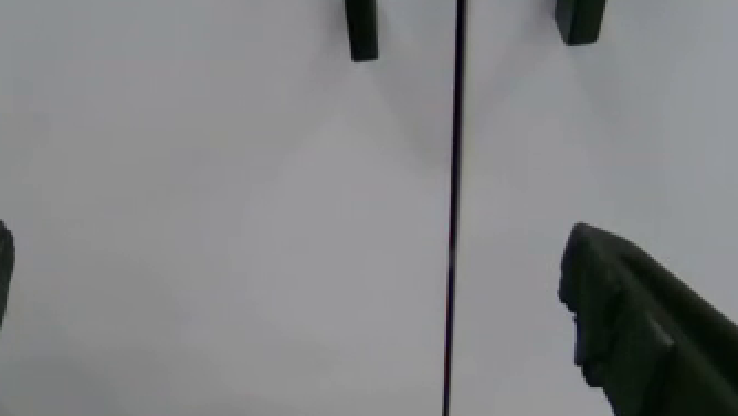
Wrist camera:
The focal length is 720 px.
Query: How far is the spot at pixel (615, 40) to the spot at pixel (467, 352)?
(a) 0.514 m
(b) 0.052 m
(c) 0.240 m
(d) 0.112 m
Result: c
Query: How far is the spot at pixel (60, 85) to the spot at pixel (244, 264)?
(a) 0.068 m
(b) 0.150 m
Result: b
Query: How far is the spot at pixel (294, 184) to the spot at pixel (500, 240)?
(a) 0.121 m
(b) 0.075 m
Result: a
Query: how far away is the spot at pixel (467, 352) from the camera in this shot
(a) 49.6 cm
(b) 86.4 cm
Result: a
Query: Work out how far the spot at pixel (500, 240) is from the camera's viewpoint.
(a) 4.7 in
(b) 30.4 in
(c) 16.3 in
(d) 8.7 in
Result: c
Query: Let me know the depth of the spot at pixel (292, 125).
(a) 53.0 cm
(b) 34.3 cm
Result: b
